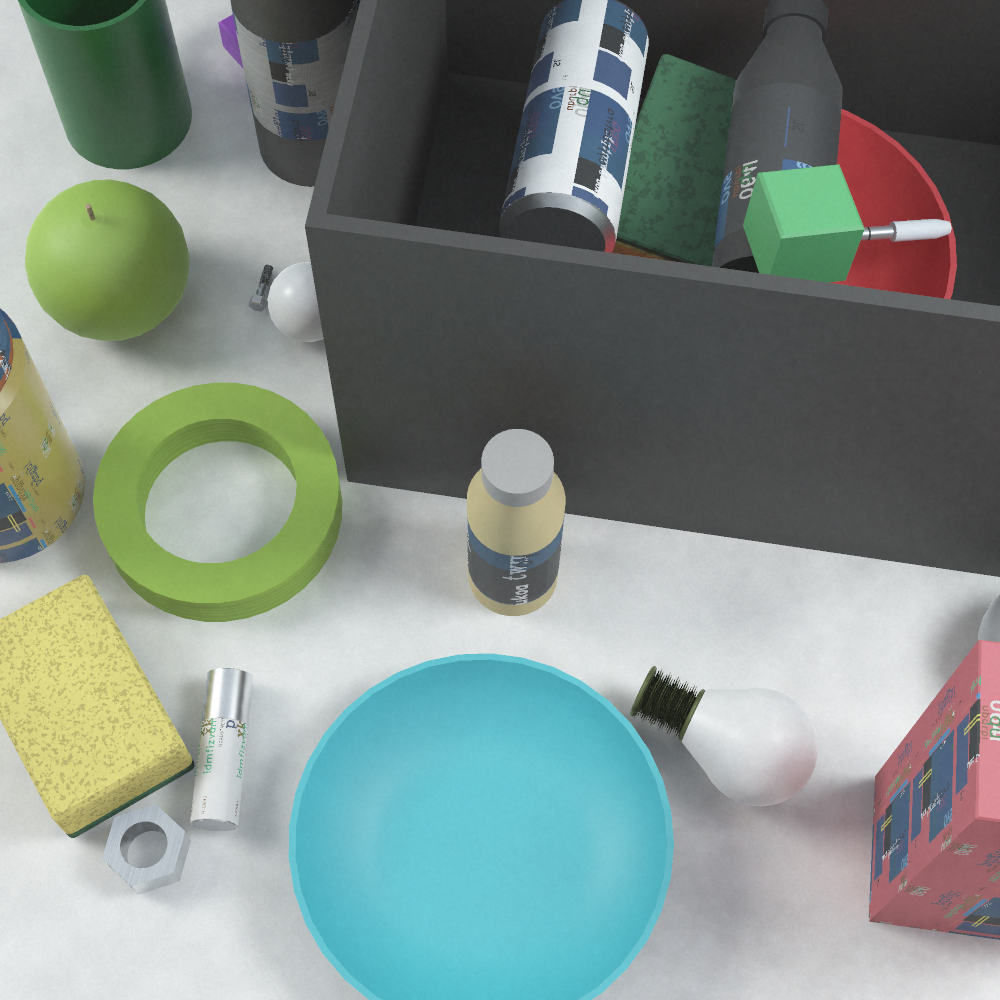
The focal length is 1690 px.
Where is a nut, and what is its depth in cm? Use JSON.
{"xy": [132, 829], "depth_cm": 74.5}
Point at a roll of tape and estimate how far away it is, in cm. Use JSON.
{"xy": [187, 431], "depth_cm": 82.2}
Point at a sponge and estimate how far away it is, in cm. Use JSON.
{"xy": [83, 709], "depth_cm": 74.5}
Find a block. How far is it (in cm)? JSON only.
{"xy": [803, 224], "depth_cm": 68.4}
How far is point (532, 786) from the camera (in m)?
0.763
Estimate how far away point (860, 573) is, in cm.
81.3
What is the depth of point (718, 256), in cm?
74.2
